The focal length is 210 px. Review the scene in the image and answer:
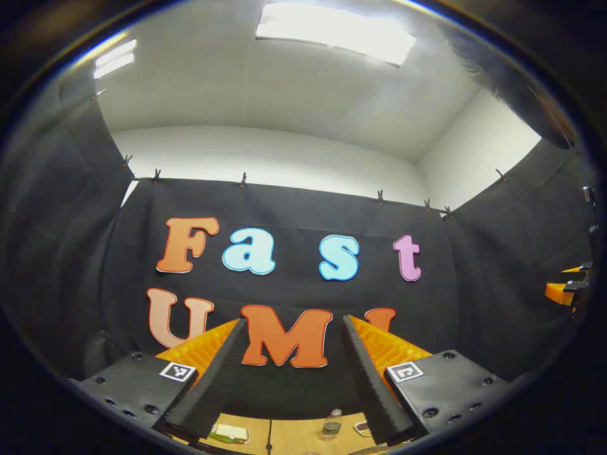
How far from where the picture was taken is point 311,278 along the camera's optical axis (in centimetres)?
54.1

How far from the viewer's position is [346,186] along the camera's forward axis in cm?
143.2

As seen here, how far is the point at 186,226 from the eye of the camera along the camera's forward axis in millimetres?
588

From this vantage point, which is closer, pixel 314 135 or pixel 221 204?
pixel 221 204

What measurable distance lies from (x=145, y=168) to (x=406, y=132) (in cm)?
221.9

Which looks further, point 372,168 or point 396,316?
point 372,168

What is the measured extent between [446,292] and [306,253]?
52.8cm

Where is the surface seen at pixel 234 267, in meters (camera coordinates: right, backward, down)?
(-0.199, -0.541, 0.132)

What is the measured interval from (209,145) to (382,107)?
4.722ft

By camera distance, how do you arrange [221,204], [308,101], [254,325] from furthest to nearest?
1. [308,101]
2. [221,204]
3. [254,325]

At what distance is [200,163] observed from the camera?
123.7 centimetres

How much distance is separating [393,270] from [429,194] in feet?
5.089

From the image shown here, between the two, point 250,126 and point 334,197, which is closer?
point 334,197

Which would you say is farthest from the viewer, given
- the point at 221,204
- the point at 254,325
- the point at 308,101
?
the point at 308,101

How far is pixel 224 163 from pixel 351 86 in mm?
1159

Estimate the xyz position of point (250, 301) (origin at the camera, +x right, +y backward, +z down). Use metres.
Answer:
(-0.146, -0.506, 0.232)

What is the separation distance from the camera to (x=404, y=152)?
1.718m

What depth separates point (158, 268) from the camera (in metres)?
0.504

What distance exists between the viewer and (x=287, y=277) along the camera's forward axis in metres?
0.540

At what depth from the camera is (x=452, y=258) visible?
56.9cm

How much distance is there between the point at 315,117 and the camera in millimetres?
1443

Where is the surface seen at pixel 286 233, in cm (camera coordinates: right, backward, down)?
(-5.2, -60.1, 2.1)

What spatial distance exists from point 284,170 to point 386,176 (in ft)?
2.940
